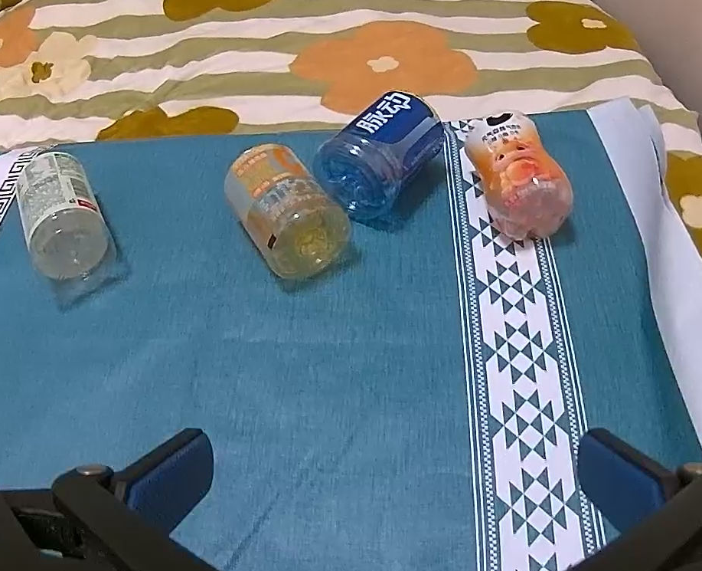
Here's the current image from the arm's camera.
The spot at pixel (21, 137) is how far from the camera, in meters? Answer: 0.848 m
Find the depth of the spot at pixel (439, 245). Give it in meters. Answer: 0.400 m
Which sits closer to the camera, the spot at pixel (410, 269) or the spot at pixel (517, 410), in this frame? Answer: the spot at pixel (517, 410)
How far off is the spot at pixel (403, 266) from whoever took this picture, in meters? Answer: 0.392 m
